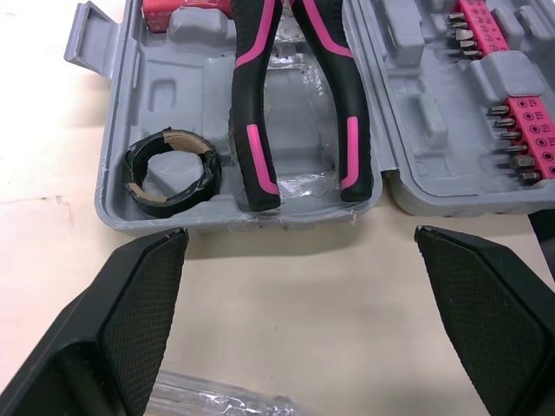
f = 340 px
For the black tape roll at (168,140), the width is 4 cm.
